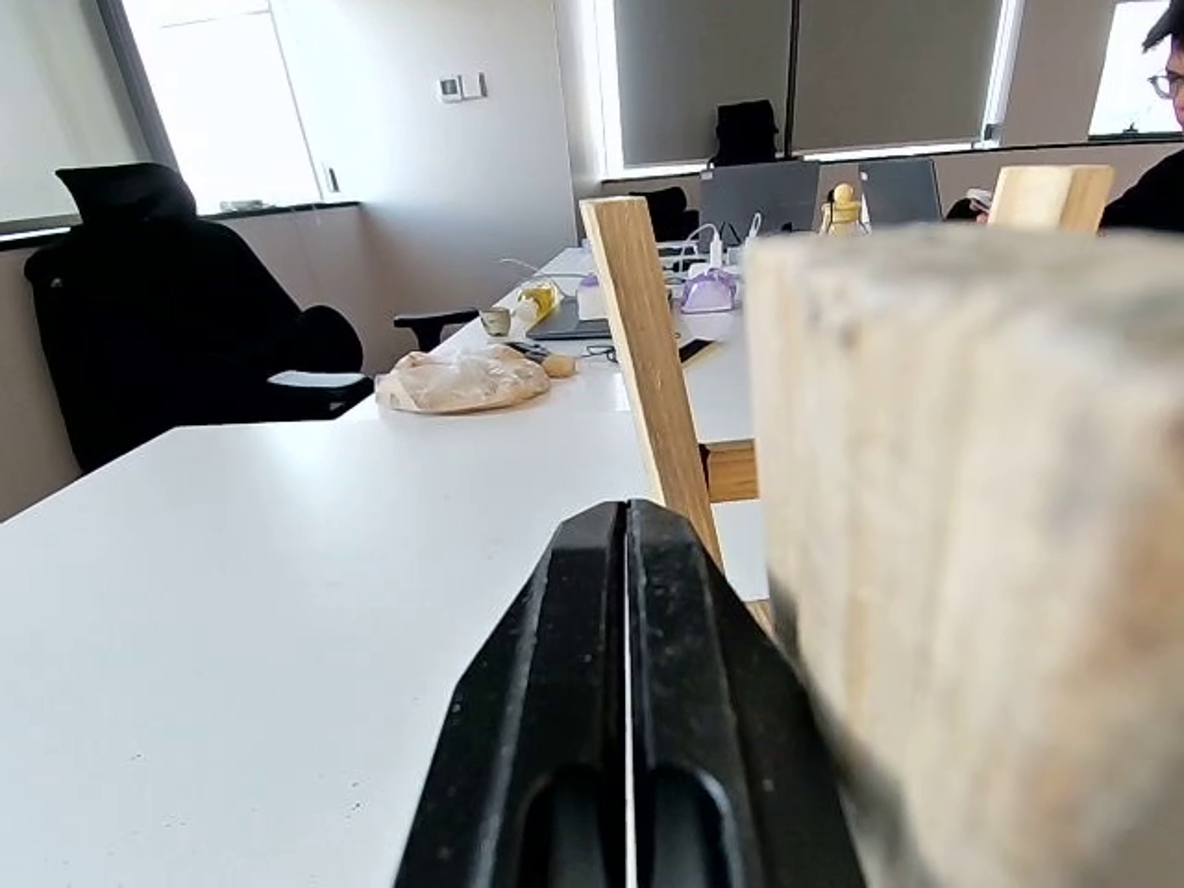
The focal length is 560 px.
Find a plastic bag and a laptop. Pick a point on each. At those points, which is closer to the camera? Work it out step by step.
Plastic bag: at (491, 378), depth ~ 68.1 cm
Laptop: at (901, 195), depth ~ 85.7 cm
Depths: 68.1 < 85.7
Answer: plastic bag
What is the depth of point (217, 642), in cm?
35.2
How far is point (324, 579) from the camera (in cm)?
40.1
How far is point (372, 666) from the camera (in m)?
0.326
